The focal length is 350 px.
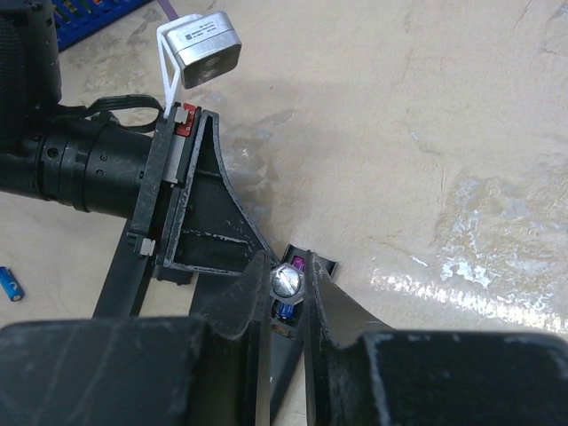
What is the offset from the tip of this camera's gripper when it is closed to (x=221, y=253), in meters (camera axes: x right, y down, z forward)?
(-0.043, 0.004, 0.074)

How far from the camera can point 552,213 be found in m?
0.225

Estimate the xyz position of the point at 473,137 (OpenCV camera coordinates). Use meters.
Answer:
(0.135, -0.060, 0.257)

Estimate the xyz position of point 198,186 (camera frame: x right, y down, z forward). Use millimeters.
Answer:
(-57, -20, 216)

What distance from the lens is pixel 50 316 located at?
12.31 inches

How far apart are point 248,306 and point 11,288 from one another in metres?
0.351

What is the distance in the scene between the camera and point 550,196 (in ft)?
0.751

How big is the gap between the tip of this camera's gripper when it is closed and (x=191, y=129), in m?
0.110

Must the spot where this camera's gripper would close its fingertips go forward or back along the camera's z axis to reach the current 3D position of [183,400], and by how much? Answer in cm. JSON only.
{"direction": "back", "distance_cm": 11.6}

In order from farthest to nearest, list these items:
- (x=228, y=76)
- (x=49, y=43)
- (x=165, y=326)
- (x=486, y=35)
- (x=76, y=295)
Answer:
(x=228, y=76) > (x=76, y=295) > (x=486, y=35) > (x=49, y=43) > (x=165, y=326)

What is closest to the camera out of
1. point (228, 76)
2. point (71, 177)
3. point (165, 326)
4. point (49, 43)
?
point (165, 326)

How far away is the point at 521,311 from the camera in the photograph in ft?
0.697

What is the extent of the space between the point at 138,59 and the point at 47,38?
0.257 meters

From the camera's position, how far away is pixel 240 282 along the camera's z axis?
0.107 m

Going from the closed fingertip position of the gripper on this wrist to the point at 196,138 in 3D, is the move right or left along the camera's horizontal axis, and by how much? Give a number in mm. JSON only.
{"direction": "left", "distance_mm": 55}

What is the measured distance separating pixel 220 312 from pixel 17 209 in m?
0.402

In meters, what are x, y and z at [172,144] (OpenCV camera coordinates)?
(-0.070, -0.044, 0.206)

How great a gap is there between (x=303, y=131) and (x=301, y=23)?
0.414 feet

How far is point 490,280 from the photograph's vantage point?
22.3cm

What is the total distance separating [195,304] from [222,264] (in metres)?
0.067

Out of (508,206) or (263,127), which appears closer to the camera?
(508,206)

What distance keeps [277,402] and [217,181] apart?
0.488 feet

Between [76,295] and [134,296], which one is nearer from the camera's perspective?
[134,296]

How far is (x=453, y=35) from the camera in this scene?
0.952 feet

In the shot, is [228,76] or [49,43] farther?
[228,76]

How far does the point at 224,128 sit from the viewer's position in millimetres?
326

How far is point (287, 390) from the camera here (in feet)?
0.758
